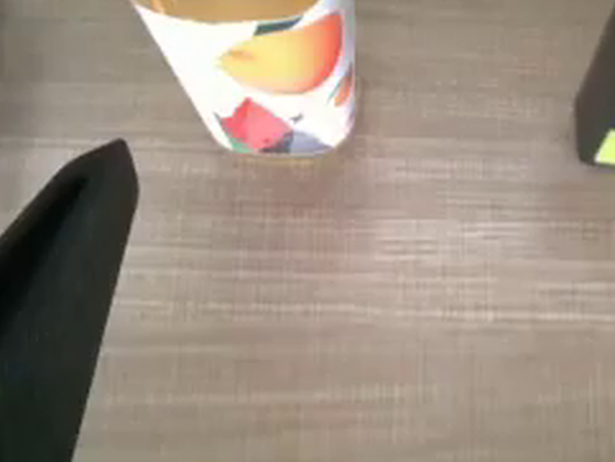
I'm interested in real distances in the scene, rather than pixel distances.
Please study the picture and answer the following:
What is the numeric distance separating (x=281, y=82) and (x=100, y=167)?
16.4cm

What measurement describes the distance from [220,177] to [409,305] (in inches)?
3.73

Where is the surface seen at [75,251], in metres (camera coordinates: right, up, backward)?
(-0.027, -0.002, -0.100)

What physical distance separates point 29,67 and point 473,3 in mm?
194

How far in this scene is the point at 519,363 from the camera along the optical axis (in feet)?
1.025

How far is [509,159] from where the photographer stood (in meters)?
0.345

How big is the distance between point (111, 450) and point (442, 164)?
170 millimetres

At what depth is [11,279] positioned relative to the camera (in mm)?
94

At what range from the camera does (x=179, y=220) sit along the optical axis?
346mm

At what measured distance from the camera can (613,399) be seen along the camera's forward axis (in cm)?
30.4

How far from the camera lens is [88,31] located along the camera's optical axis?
0.367 metres

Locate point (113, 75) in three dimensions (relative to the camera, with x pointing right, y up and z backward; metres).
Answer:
(-0.081, 0.066, -0.361)

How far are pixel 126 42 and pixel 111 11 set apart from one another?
0.055 ft

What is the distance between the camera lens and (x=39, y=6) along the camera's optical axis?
0.371m

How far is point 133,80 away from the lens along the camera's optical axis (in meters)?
0.361

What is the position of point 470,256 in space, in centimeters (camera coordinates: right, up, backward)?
(6.6, -1.0, -33.1)

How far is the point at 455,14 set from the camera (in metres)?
0.366

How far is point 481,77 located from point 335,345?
0.436 feet
